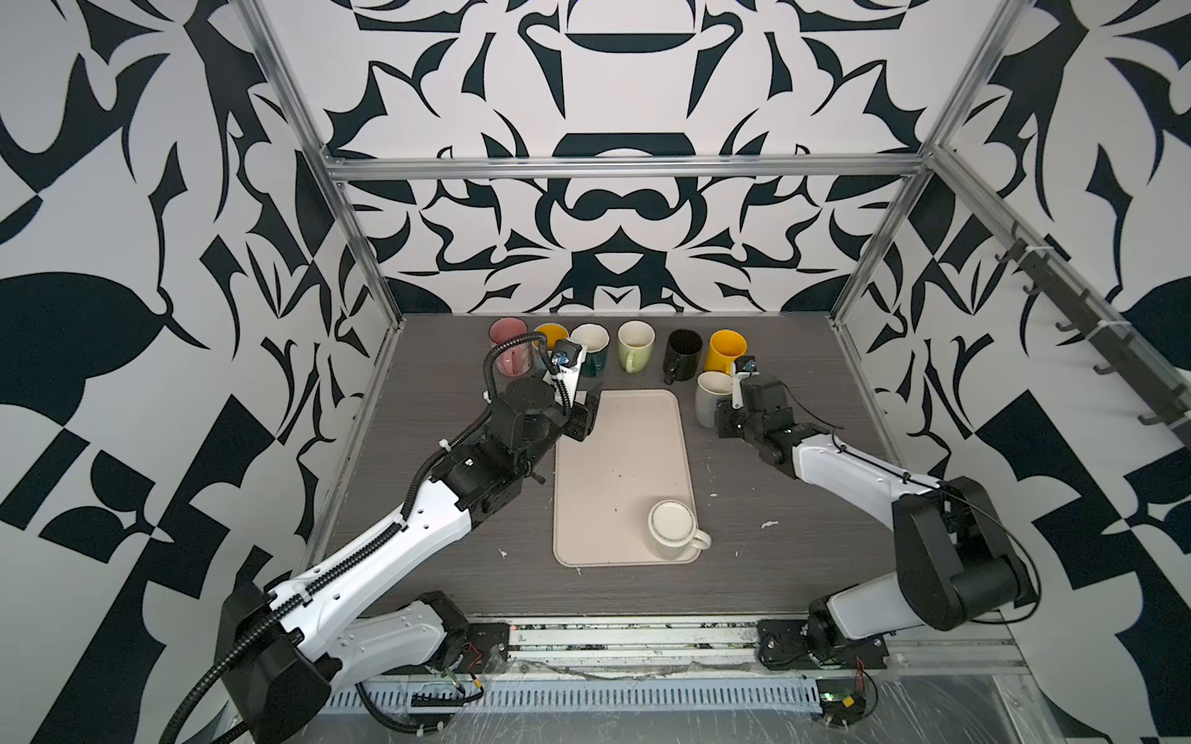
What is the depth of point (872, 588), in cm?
57.3
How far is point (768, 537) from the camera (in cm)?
87.4
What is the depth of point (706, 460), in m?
0.977
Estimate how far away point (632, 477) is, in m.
0.946
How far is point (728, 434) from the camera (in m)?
0.846
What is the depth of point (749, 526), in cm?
88.1
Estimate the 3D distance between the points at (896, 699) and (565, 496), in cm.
60.9
